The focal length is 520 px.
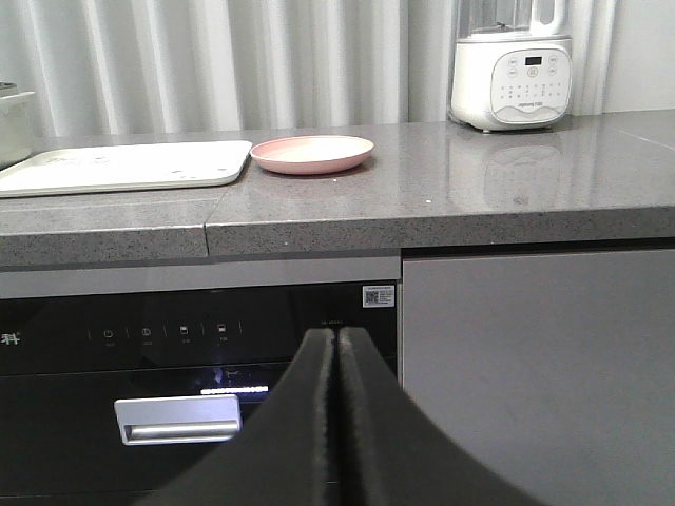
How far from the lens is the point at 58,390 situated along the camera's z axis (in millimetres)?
688

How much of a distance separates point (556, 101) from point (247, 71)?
640mm

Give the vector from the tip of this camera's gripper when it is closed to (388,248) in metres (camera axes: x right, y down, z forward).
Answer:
(0.059, -0.017, 0.489)

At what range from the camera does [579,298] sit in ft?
2.10

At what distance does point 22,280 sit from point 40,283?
0.067ft

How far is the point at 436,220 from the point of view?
0.59 metres

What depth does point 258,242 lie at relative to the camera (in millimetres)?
598

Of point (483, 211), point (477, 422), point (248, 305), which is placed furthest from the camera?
point (477, 422)

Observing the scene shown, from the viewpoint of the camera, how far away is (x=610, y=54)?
112.8cm

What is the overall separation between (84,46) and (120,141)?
250 millimetres

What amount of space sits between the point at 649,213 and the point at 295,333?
0.43 metres

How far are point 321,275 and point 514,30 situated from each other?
0.66 meters

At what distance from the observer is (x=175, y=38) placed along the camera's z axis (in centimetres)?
113.1

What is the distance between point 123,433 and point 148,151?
0.48 m

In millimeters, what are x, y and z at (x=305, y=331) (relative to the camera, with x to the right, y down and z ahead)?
(-41, 120, 662)

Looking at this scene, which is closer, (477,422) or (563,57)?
(477,422)

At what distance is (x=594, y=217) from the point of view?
0.59m

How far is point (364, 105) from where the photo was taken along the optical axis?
47.46 inches

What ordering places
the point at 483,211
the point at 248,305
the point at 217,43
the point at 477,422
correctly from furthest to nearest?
1. the point at 217,43
2. the point at 477,422
3. the point at 248,305
4. the point at 483,211

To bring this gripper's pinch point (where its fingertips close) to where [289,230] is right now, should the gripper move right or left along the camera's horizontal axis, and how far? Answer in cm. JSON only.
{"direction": "left", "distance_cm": 5.5}

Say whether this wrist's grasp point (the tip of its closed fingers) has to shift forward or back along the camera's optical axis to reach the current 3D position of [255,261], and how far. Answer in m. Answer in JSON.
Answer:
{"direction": "forward", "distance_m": 0.499}

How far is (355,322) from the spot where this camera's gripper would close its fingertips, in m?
0.54

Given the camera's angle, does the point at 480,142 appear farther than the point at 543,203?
Yes

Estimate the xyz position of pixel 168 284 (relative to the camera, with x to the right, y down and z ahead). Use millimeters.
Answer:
(-203, 57, 629)

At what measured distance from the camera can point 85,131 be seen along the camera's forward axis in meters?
1.21

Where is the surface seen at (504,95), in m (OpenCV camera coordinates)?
(0.300, -0.256, 0.953)

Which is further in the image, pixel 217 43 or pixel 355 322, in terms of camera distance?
pixel 217 43
